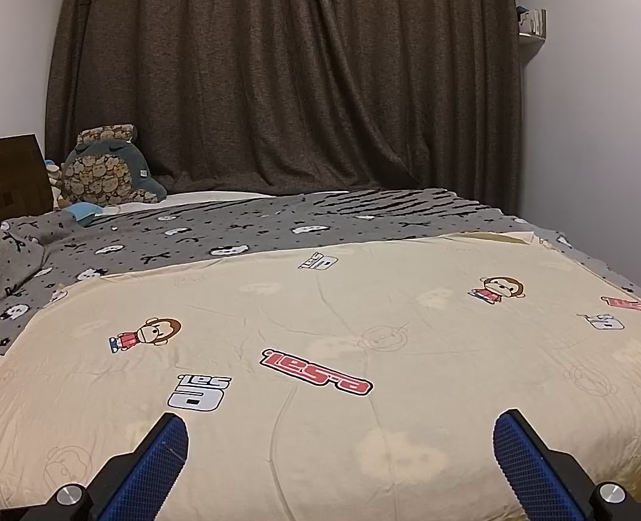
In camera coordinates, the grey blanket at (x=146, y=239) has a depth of 3.4 feet.
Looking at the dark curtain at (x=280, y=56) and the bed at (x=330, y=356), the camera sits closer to the bed.
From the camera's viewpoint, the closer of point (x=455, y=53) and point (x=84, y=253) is point (x=84, y=253).
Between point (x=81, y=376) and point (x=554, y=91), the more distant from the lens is point (x=554, y=91).
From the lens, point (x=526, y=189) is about 6.5 feet away.
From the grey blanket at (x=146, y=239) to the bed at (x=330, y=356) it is 2.7 feet.
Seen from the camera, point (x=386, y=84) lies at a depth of 5.7 feet.
